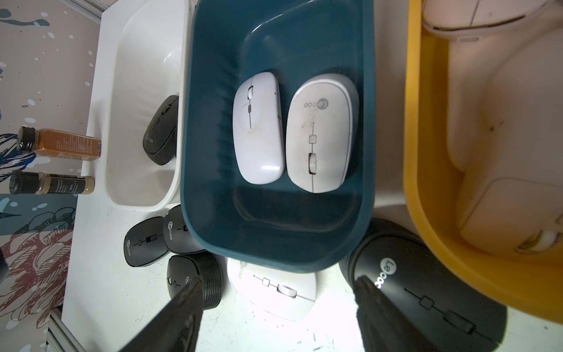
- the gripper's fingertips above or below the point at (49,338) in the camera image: Above
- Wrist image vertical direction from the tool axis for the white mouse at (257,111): Up
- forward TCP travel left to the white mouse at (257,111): 139 mm
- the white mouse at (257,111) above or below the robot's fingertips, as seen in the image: Above
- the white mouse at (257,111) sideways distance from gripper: Left: 24 mm
